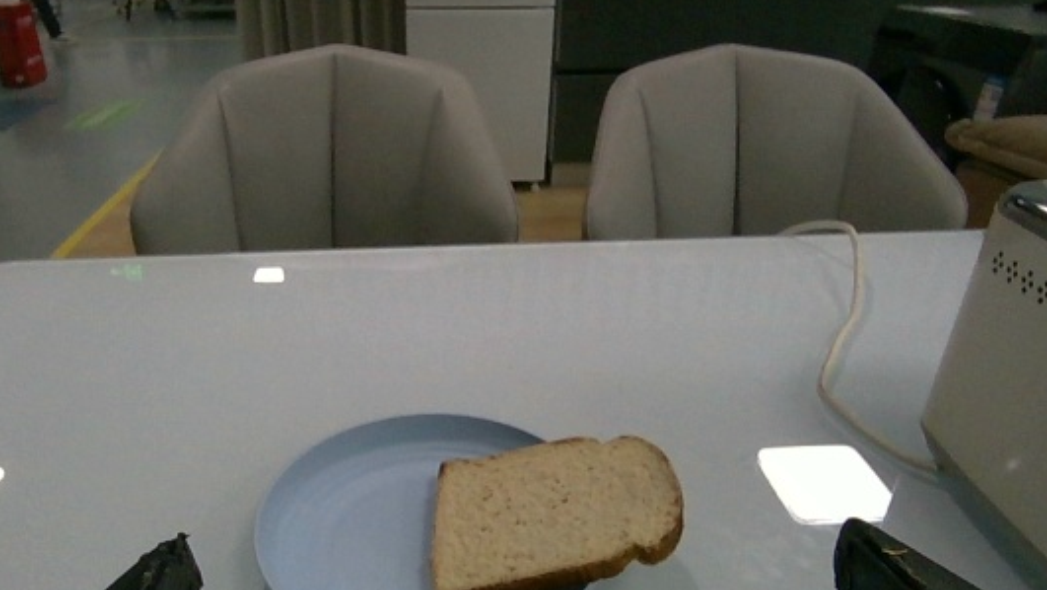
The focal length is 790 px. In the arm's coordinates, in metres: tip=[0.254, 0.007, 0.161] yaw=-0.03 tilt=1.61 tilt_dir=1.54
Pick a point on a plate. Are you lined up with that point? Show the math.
Plate: at (353, 541)
Where the gripper would land, going straight down: below the picture
Gap right in the picture ≈ -0.039 m
Gap up in the picture ≈ 0.280 m
Picture right, in the arm's axes = (cos(yaw), sin(yaw)) = (cos(-0.03), sin(-0.03)) = (1.000, -0.030)
Picture up, in the arm's axes = (-sin(yaw), cos(yaw)) = (0.030, 1.000)
Move = gap right × picture right + gap up × picture up = -0.039 × (1.000, -0.030) + 0.280 × (0.030, 1.000) = (-0.031, 0.281) m
Goal = tip + move = (0.254, 0.007) + (-0.031, 0.281) = (0.223, 0.288) m
Distance to move = √((-0.031)² + 0.281²) = 0.283 m
Lined up (within 0.02 m)? 0.283 ≥ 0.02, so no
